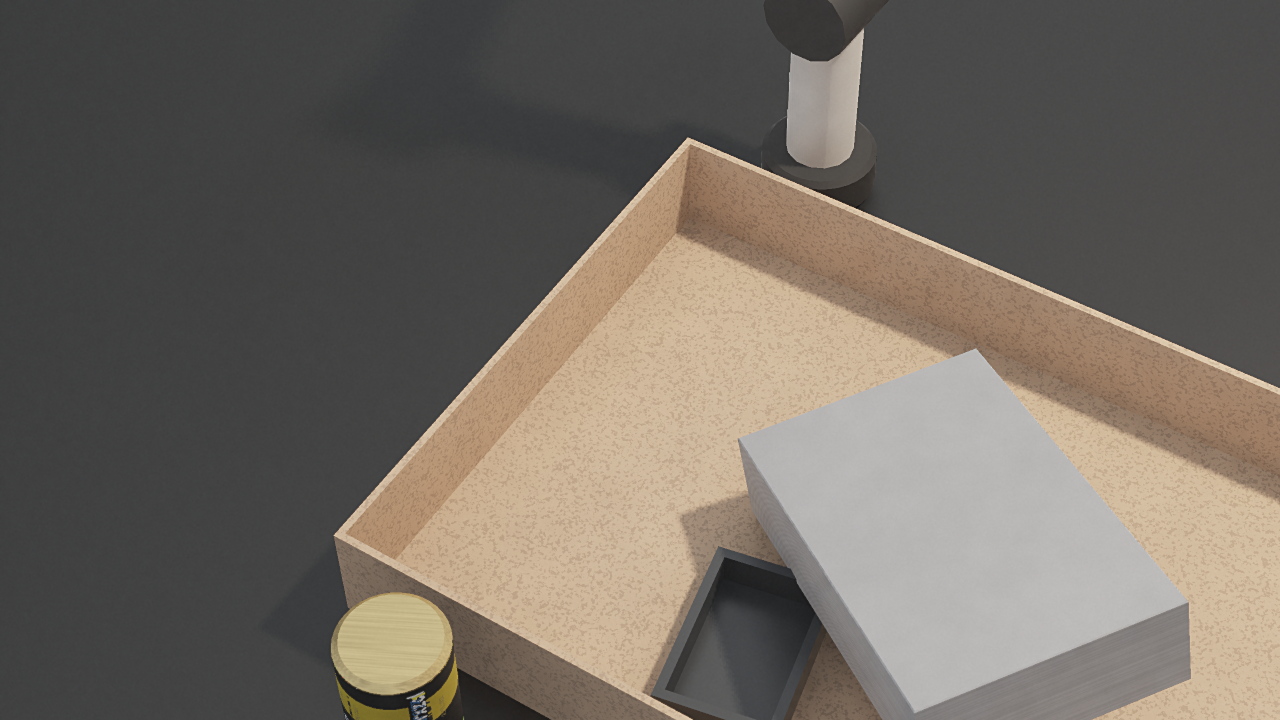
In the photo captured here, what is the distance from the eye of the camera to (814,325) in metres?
1.48

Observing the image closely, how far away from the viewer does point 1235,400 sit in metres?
1.37

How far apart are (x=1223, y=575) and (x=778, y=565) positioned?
278 mm

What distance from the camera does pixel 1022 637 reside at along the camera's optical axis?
3.821 feet

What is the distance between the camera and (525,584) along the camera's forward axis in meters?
1.34

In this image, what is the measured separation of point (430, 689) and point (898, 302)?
0.48m

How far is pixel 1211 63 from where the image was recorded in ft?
5.43

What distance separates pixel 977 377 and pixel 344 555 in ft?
1.31

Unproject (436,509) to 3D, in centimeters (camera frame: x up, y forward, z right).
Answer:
(-9.5, 137.9, -12.9)

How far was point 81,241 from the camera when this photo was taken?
1.54 m

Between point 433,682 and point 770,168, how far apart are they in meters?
0.53

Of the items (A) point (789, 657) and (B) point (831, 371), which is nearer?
(A) point (789, 657)

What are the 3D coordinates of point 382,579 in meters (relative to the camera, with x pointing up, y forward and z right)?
(-0.130, 1.283, -0.152)

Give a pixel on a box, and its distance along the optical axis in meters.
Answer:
(964,554), 1.220 meters

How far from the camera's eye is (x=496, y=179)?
1.58 metres

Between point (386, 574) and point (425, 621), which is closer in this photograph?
point (425, 621)

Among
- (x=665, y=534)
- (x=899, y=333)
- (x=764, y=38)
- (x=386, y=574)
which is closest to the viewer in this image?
(x=386, y=574)

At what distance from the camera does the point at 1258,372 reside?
1.45 m
